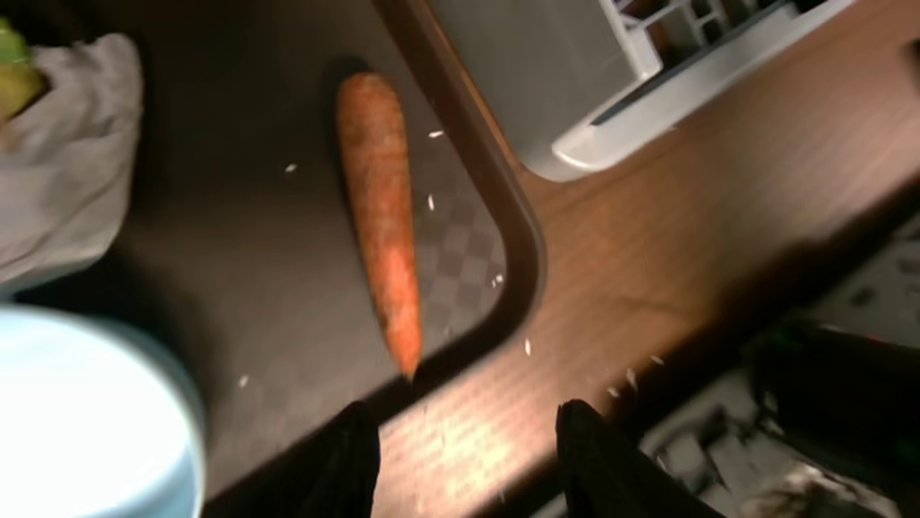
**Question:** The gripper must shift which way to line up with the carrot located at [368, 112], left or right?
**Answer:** The carrot located at [368, 112]? left.

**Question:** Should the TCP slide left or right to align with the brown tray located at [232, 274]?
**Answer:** Left!

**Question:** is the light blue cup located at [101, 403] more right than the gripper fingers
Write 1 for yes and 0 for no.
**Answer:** 0

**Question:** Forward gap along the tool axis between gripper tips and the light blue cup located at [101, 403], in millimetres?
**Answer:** Something like 70 mm.

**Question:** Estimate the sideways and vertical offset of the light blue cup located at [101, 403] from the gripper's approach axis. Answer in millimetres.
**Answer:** It's 145 mm to the left and 61 mm down in the gripper's frame.

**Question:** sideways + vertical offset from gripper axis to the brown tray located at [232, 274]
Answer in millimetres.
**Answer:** To center the brown tray located at [232, 274] on the tool axis, the gripper moves 98 mm to the left and 20 mm down.

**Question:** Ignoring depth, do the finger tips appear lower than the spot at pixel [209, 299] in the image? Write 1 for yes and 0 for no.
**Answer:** 1.

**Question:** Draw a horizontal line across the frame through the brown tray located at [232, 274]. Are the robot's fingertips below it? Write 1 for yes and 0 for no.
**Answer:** 1.

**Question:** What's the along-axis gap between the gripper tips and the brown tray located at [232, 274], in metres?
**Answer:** 0.104 m in the pointing direction.

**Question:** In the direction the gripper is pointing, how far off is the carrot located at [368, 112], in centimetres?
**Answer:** About 11.8 cm, forward only.

